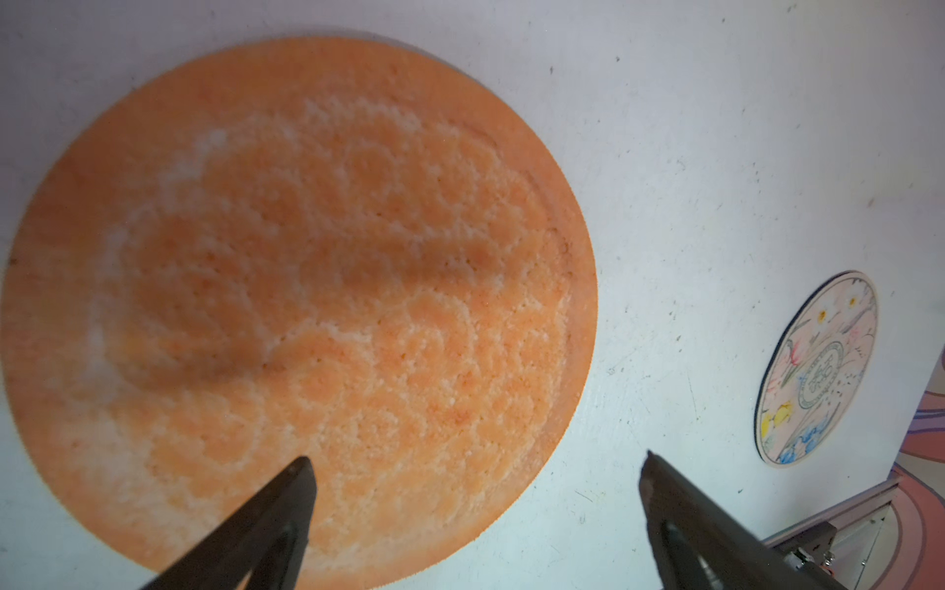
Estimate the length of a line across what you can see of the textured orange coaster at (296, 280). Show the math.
True size: about 21.5 cm
Edges: (87, 131), (487, 527)
Apparent size = sqrt((487 - 87)^2 + (527 - 131)^2) = 563 px
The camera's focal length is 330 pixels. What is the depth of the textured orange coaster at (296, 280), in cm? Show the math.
Distance = focal length * true size / apparent size = 330 * 21.5 / 563 = 12.6 cm
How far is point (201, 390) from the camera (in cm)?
11.2
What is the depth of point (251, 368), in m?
0.116
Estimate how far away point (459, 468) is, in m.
0.163
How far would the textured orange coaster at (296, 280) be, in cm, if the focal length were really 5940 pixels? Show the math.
Distance = focal length * true size / apparent size = 5940 * 21.5 / 563 = 226.8 cm
